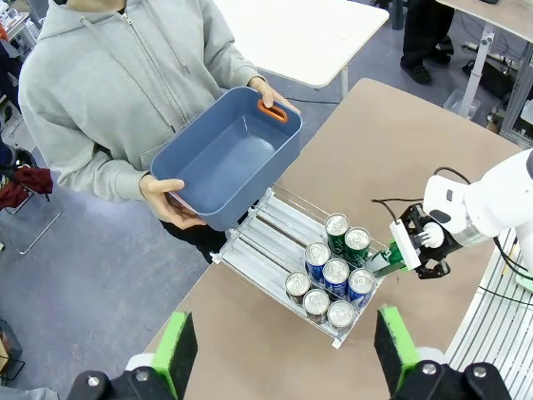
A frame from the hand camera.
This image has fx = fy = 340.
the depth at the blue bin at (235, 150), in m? 0.761 m
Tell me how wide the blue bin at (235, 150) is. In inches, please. 10.7 in
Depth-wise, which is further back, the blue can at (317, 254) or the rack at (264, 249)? the rack
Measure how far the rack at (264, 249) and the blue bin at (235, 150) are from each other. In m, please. 0.255 m
